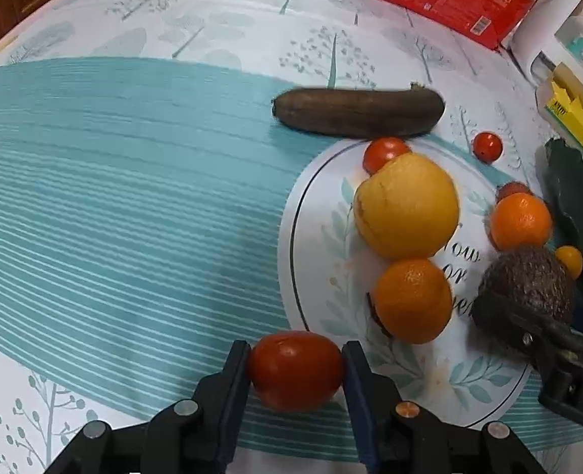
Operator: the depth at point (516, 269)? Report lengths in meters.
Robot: 0.120 meters
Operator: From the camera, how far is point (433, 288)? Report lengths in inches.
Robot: 4.8 inches
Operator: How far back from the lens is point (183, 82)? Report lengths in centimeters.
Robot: 19.2 centimeters
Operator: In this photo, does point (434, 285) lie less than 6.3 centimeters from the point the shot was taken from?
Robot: no
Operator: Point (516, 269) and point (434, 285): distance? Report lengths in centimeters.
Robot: 4.7 centimeters
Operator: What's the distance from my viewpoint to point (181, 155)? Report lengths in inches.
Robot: 6.5 inches
